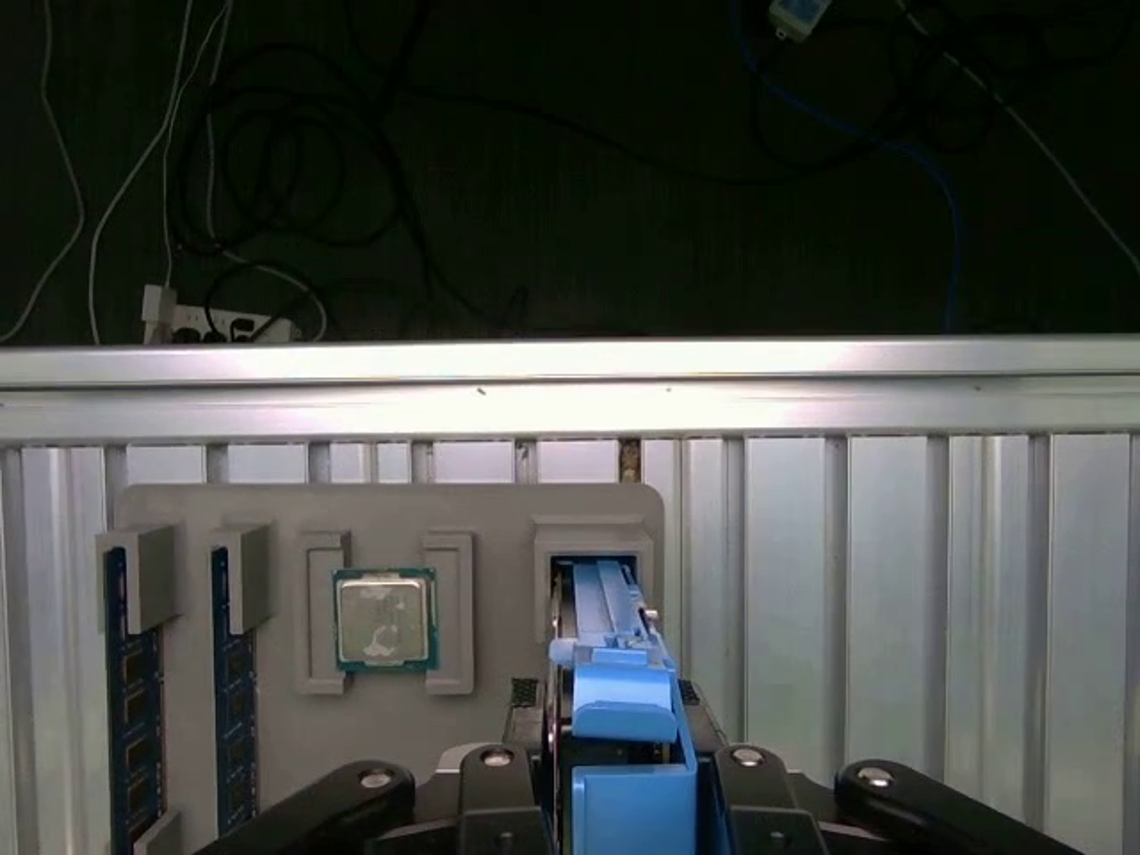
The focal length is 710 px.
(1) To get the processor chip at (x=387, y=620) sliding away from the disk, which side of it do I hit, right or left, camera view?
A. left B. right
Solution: B
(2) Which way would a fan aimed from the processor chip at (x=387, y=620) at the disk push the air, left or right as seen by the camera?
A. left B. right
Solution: B
